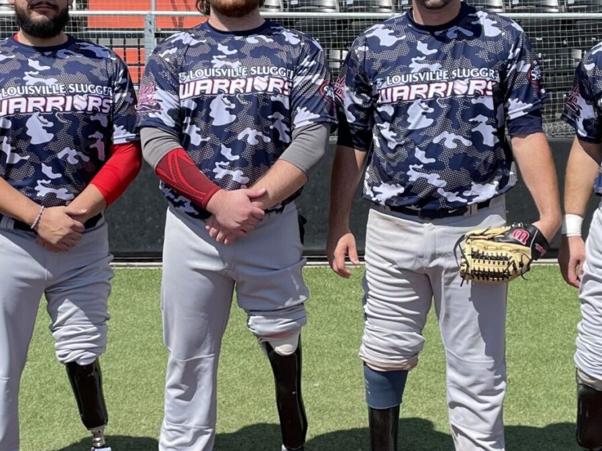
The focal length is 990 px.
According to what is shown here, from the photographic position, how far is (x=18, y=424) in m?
4.02

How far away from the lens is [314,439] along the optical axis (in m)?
4.75

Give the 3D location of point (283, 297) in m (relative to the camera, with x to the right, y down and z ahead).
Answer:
(-0.07, 0.28, 3.81)

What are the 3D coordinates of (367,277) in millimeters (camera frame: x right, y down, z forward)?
(264, 205, 3930)

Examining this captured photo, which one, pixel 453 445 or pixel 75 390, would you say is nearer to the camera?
pixel 75 390

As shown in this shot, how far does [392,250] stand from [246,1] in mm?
1081

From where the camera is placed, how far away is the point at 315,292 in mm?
7542

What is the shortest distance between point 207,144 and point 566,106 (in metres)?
1.39

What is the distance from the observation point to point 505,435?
469 cm

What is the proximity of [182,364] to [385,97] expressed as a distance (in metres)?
1.28

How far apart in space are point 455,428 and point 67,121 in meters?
1.88

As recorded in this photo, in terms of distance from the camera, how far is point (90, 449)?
456cm

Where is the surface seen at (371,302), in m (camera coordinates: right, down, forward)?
(0.27, 0.30, 3.90)

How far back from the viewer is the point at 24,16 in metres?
3.67

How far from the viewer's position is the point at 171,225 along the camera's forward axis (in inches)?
150

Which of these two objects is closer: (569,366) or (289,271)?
(289,271)

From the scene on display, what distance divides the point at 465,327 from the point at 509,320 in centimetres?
310

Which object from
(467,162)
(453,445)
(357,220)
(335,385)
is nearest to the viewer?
(467,162)

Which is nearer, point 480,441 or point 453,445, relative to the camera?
point 480,441

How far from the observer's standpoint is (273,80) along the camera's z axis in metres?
3.65

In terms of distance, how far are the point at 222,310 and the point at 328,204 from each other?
4.70m

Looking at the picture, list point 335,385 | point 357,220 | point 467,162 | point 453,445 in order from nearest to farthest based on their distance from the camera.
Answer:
point 467,162 → point 453,445 → point 335,385 → point 357,220

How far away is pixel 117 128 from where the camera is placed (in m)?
3.74
